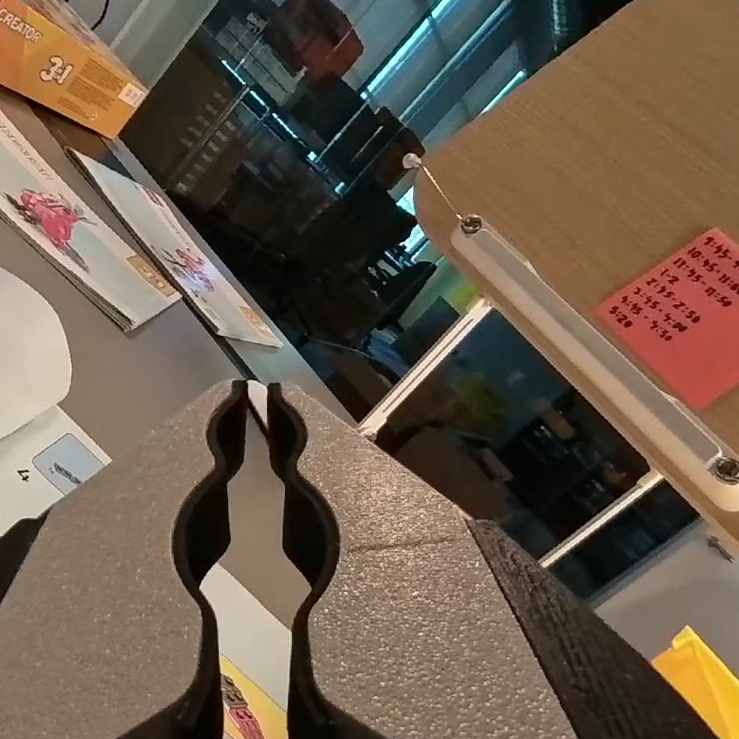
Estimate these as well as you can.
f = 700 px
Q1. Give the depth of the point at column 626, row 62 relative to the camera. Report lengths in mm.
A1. 492 mm

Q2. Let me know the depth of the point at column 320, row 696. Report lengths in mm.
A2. 69 mm

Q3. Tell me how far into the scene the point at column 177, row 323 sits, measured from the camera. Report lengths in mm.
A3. 443 mm

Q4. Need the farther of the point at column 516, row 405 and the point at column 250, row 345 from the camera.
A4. The point at column 516, row 405

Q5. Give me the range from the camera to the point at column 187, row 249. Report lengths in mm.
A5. 598 mm

